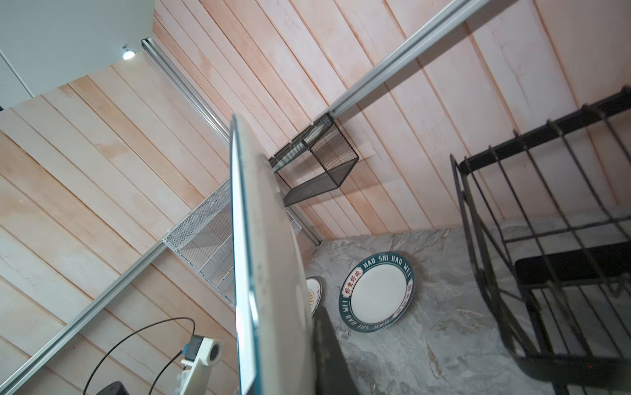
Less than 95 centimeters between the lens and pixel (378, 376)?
yes
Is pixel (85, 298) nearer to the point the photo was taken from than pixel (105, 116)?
yes
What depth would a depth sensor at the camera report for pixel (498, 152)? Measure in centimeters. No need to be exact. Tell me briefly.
Pixel (498, 152) has a depth from the camera of 24 centimeters.
